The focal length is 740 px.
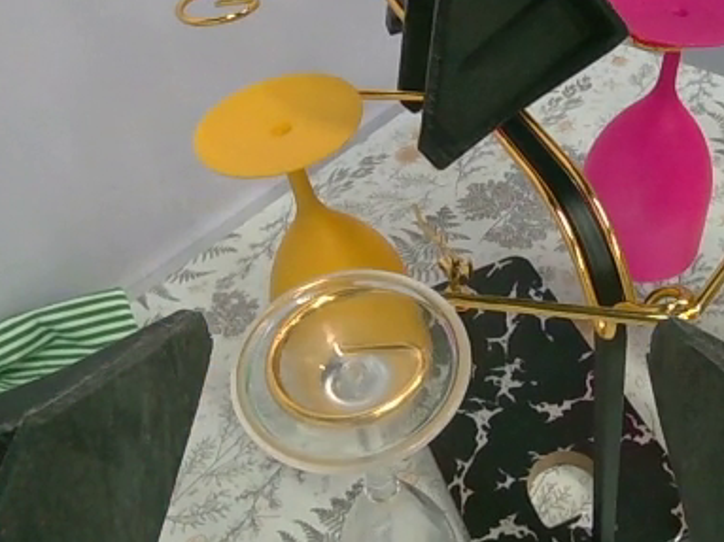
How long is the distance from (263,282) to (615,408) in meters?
0.396

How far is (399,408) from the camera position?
0.680 feet

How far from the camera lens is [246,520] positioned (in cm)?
52.4

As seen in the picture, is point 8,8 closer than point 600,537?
No

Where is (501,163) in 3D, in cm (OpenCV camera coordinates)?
(14.1, -10.9, 72.9)

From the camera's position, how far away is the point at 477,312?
1.899 feet

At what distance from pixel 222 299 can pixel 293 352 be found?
1.533ft

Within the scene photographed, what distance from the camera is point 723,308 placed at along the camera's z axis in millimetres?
553

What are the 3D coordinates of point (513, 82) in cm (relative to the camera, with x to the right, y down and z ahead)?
(5.1, -6.3, 24.0)

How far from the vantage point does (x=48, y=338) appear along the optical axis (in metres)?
0.650

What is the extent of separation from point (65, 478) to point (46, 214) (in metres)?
0.589

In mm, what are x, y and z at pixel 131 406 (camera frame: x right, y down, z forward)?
(-35, 21, 119)

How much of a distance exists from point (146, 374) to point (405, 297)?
10.7 cm

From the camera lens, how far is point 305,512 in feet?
1.698

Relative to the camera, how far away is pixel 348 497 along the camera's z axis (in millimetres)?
517

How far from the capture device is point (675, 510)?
44.7cm

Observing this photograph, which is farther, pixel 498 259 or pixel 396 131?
pixel 396 131

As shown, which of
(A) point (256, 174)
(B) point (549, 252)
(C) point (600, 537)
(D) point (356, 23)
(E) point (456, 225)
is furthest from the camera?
(D) point (356, 23)

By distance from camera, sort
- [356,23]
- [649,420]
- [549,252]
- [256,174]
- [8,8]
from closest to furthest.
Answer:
1. [256,174]
2. [649,420]
3. [8,8]
4. [549,252]
5. [356,23]

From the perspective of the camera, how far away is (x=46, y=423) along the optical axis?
95mm

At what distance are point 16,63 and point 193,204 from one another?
0.705 ft

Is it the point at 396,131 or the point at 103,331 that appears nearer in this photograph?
the point at 103,331
